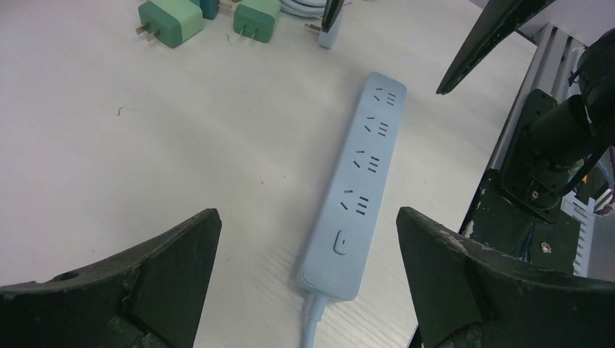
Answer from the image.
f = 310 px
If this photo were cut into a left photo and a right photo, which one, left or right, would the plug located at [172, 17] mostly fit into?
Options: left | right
left

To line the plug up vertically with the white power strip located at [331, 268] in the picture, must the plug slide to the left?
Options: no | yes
no

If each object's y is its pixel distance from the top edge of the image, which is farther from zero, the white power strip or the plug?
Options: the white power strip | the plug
the white power strip

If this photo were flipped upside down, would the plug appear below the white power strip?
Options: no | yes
yes

